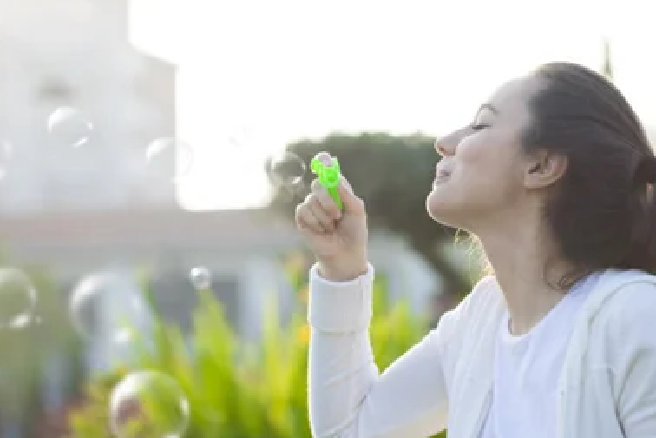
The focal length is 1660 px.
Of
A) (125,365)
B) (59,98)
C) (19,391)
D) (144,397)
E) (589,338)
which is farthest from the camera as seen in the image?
(59,98)

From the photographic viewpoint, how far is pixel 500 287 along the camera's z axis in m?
2.30

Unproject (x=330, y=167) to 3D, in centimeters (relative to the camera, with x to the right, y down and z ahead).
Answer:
(0, -8, 250)

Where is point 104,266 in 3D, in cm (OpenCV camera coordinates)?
(-446, 95, 3331)

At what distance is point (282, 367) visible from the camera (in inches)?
250

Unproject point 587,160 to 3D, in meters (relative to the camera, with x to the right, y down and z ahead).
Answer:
(0.35, -0.08, 2.25)

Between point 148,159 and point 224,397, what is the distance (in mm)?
946

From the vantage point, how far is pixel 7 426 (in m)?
25.7

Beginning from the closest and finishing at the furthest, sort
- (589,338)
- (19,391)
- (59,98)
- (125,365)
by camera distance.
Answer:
(589,338) → (125,365) → (19,391) → (59,98)

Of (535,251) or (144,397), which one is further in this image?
(144,397)

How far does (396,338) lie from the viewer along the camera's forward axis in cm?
617

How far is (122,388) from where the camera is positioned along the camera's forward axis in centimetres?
618

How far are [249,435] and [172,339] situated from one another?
0.86m

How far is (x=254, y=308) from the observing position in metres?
33.0

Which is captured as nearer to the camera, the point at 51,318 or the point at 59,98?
the point at 51,318

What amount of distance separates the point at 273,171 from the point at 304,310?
2.34 metres

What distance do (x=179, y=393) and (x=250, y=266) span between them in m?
26.5

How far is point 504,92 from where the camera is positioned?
2.31 m

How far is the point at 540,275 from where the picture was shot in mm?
2250

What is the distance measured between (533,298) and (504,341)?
0.24 ft

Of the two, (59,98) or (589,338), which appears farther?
(59,98)

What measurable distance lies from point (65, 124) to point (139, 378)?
3.51 feet

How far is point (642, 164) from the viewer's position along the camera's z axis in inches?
88.7
